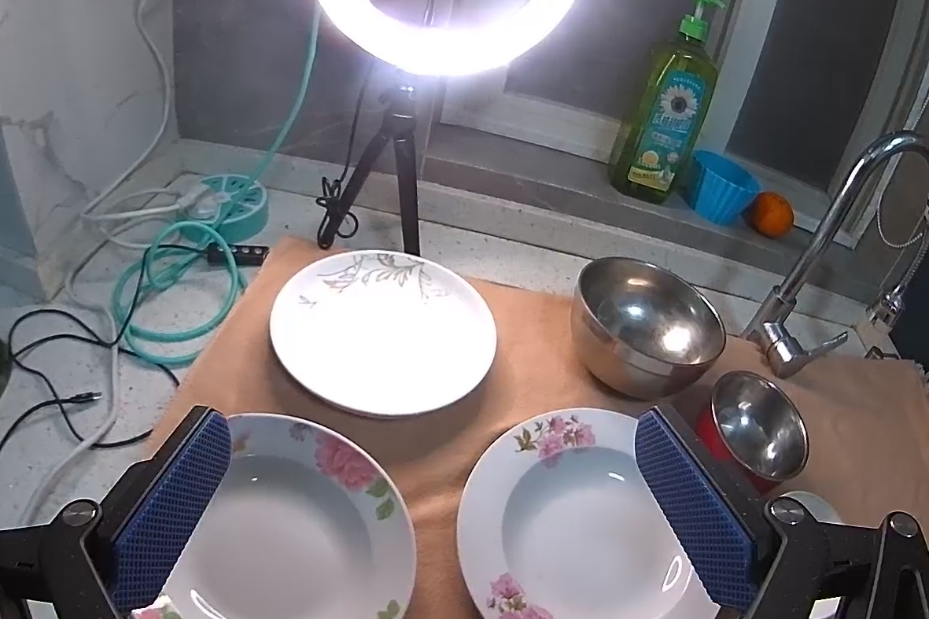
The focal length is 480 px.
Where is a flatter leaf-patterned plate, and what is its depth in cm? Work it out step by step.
Pixel: (381, 332)
Endpoints: (271, 311), (494, 356)
Apparent size = √((494 − 271)² + (356 − 311)²) = 227 px
True size ≈ 17.6 cm
Depth = focal length × true size ÷ apparent size = 480 × 17.6 ÷ 227 = 37.2 cm
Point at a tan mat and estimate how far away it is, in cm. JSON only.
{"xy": [521, 342], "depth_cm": 42.3}
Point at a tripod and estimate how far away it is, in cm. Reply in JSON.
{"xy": [407, 154], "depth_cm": 44.8}
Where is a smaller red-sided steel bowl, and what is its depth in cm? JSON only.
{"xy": [757, 425], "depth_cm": 33.9}
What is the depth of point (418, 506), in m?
0.287
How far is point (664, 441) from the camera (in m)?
0.093
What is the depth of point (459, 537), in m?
0.251
